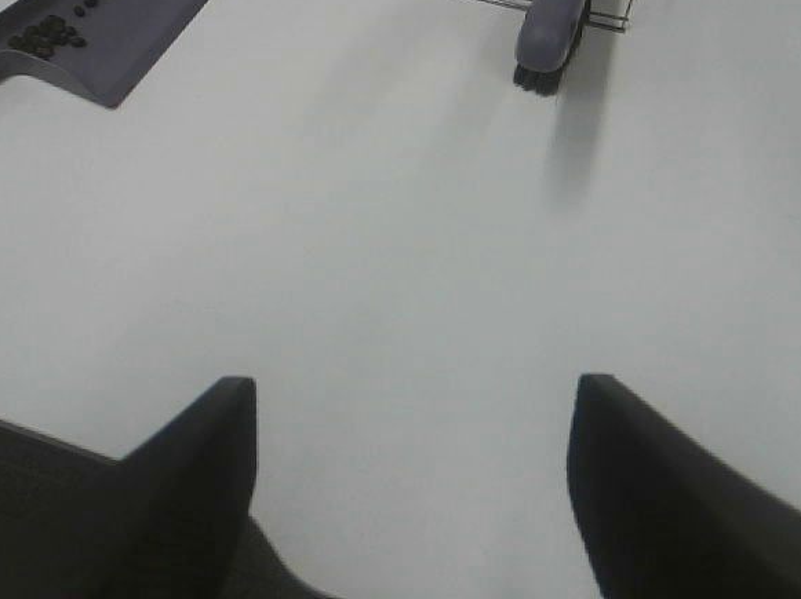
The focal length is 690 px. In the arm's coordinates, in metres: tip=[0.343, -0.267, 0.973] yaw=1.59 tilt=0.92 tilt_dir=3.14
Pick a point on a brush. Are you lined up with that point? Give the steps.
Brush: pixel (560, 14)
Going straight down, the gripper lands at: (386, 584)
Error right in the picture ≈ 0.096 m
Error up in the picture ≈ 0.293 m
Picture right, in the arm's axes = (cos(yaw), sin(yaw)) = (cos(1.59), sin(1.59)) = (-0.019, 1.000)
Picture up, in the arm's axes = (-sin(yaw), cos(yaw)) = (-1.000, -0.019)
Move = error right × picture right + error up × picture up = 0.096 × (-0.019, 1.000) + 0.293 × (-1.000, -0.019) = (-0.295, 0.090) m
Goal = tip + move = (0.343, -0.267) + (-0.295, 0.090) = (0.048, -0.177) m
Distance to move = √((-0.295)² + 0.090²) = 0.308 m
Lined up (within 0.02 m)? 0.308 ≥ 0.02, so no
